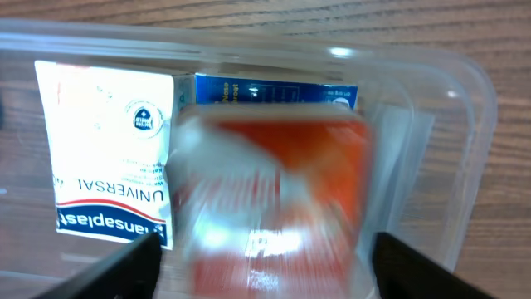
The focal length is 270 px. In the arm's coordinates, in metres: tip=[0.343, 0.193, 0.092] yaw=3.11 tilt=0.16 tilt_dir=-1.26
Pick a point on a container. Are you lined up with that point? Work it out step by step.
Container: pixel (426, 98)
Spot straight below the gripper: (271, 158)
Error right in the picture ≈ 0.099 m
Error up in the picture ≈ 0.043 m
Picture right, in the arm's axes = (cos(yaw), sin(yaw)) = (cos(3.11), sin(3.11)) = (-1.000, 0.032)
Picture up, in the arm's axes = (-sin(yaw), cos(yaw)) = (-0.032, -1.000)
Move = error right * picture right + error up * picture up = 0.099 * (-1.000, 0.032) + 0.043 * (-0.032, -1.000) = (-0.100, -0.040) m
New position = tip + move = (0.343, 0.193) + (-0.100, -0.040) = (0.243, 0.153) m
Distance to move = sqrt((-0.100)^2 + (-0.040)^2) = 0.108 m
Lined up (within 0.02 m)? 0.108 >= 0.02, so no
